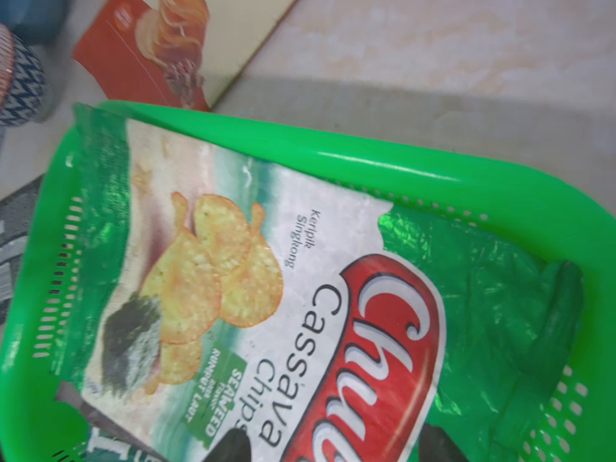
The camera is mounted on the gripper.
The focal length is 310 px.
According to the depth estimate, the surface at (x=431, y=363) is 137mm from the camera.
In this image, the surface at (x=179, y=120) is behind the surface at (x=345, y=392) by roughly 55mm.
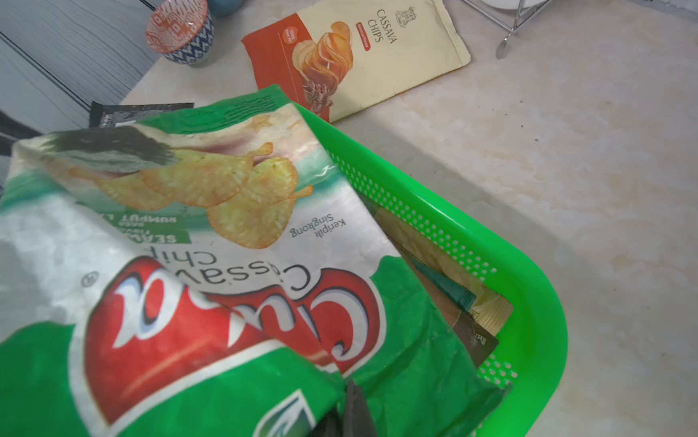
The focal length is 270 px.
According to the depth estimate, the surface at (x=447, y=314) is 226mm from the camera.
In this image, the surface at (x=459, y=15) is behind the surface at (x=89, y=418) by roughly 329mm.
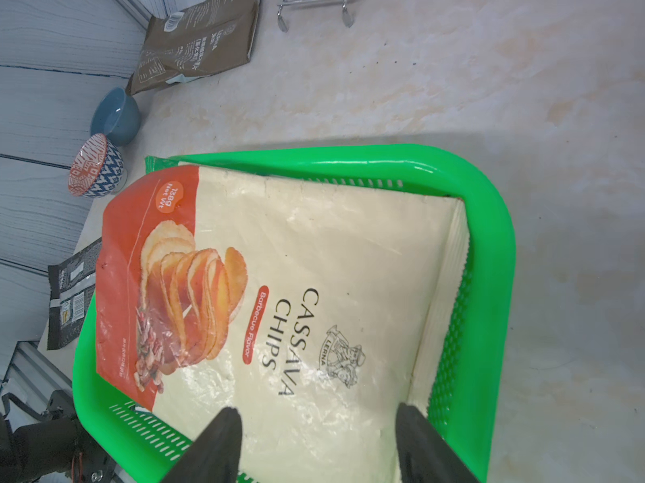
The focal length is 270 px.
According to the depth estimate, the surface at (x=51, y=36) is 531mm from the camera.
